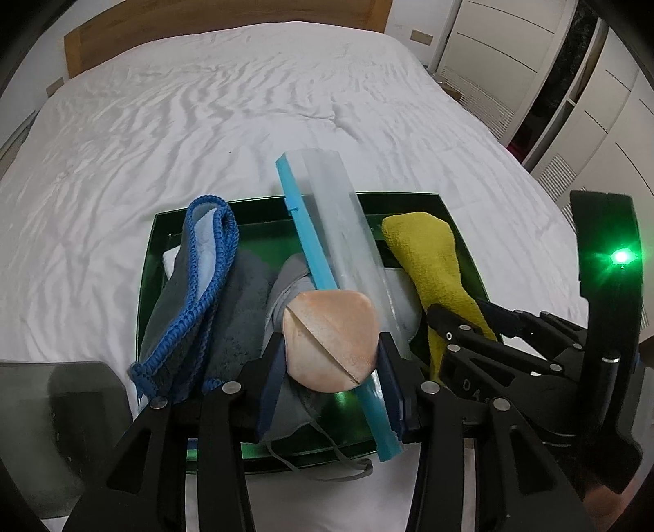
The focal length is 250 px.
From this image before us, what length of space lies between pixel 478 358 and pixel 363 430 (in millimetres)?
104

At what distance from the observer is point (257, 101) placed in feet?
1.219

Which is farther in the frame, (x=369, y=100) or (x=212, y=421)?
(x=369, y=100)

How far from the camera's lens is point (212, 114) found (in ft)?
1.101

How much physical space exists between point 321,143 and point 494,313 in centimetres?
29.9

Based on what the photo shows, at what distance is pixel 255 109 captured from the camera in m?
0.353

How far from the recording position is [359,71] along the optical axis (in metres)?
0.529

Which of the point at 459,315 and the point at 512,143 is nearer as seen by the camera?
the point at 459,315

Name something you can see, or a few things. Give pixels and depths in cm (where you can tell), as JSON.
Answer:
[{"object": "grey towel", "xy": [241, 311]}, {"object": "grey mask", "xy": [286, 286], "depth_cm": 15.7}, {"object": "green tray", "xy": [261, 213], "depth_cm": 23.2}, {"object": "white bed", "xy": [204, 122], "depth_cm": 31.9}]

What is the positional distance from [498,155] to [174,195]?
0.605m

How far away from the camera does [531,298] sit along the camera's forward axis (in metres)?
0.250

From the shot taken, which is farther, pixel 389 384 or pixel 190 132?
pixel 190 132

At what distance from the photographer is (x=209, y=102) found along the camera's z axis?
36.0 centimetres

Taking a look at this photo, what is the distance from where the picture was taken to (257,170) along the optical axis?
27.3 centimetres

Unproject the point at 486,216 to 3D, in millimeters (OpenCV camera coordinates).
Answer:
(227, -85, 302)

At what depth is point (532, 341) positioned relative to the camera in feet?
0.440

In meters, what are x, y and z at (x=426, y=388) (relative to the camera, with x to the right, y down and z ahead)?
(0.034, 0.038, 0.075)

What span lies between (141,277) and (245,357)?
0.152 metres
